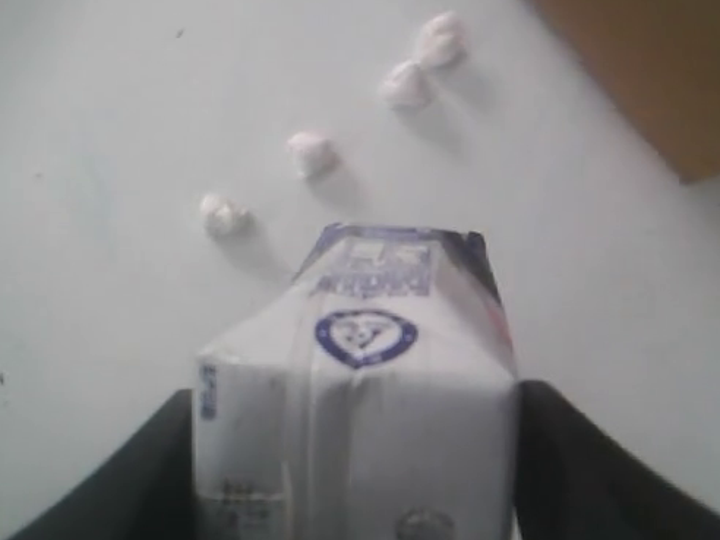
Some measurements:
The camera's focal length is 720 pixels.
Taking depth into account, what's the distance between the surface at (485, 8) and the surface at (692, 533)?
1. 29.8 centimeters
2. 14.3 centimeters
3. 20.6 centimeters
1
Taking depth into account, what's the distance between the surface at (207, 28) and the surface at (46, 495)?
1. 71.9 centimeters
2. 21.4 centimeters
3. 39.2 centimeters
2
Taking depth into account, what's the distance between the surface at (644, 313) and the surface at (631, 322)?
0.8 centimeters.
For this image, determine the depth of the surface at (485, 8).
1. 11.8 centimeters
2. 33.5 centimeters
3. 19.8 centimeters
2
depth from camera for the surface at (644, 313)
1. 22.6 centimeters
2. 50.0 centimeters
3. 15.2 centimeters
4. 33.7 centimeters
4
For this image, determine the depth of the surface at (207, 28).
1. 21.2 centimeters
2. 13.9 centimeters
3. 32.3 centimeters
3
